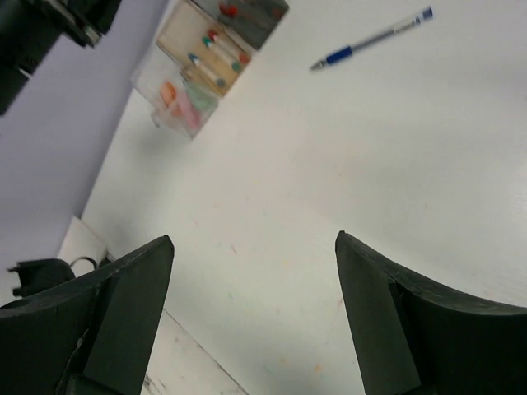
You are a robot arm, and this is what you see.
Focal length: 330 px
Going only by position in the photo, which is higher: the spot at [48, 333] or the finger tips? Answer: The finger tips.
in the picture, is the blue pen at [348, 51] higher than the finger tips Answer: Yes.
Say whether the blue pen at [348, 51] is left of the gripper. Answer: No.
